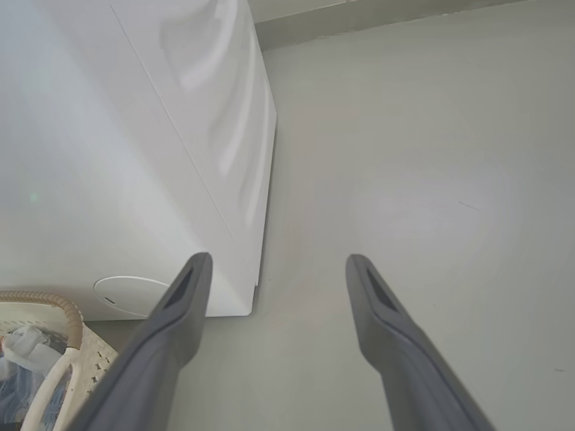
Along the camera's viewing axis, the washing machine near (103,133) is 20.4 cm out.
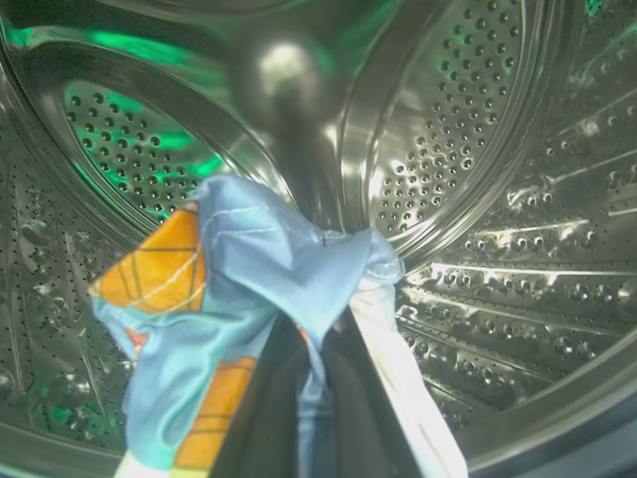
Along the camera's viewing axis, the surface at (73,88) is 29.6 cm out.
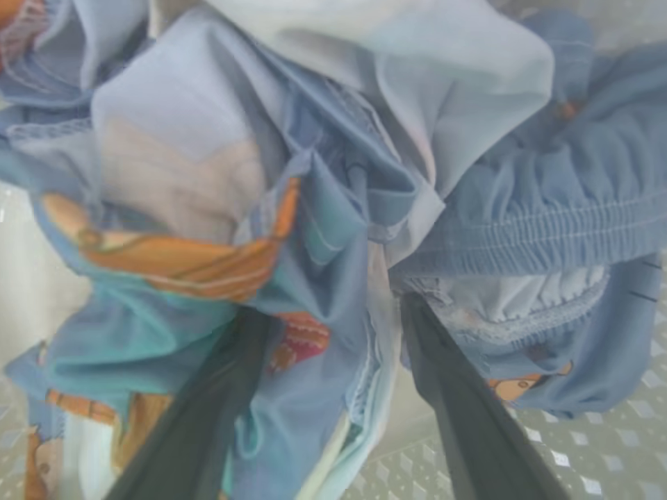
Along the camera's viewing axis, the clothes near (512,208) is 8.9 cm out.
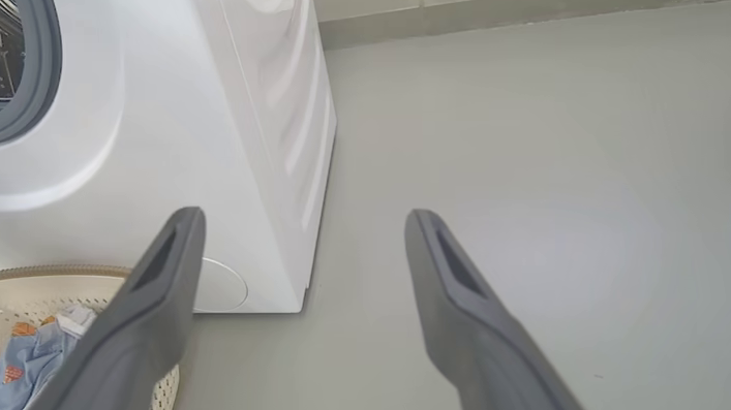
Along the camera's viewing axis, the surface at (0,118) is 45.9 cm out.
